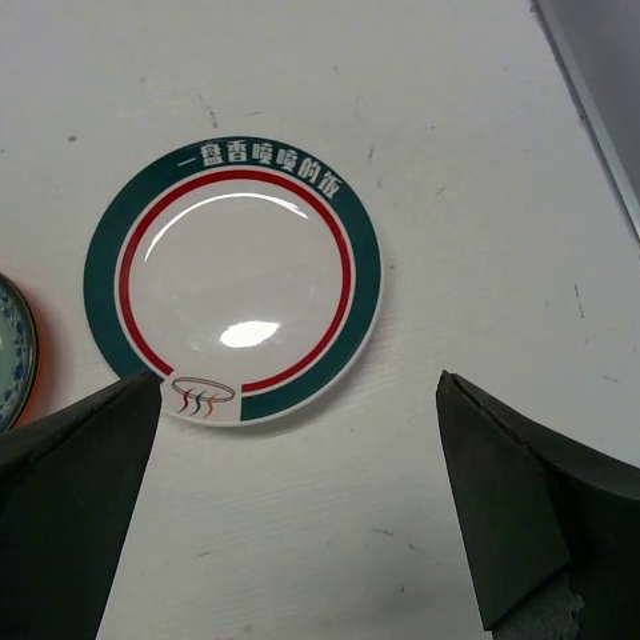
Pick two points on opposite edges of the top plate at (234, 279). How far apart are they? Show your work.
Physical size ≈ 19.5 cm
Opposite edges: (120, 193), (349, 364)
Apparent size = √((349 − 120)² + (364 − 193)²) = 286 px
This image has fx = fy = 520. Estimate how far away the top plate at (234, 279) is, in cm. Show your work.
Depth = focal length × physical size / apparent size = 520 × 19.5 / 286 = 35.5 cm
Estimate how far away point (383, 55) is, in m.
0.41
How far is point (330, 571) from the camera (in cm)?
32.9
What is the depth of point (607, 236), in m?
0.37
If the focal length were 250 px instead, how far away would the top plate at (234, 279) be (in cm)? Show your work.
Depth = focal length × physical size / apparent size = 250 × 19.5 / 286 = 17.0 cm
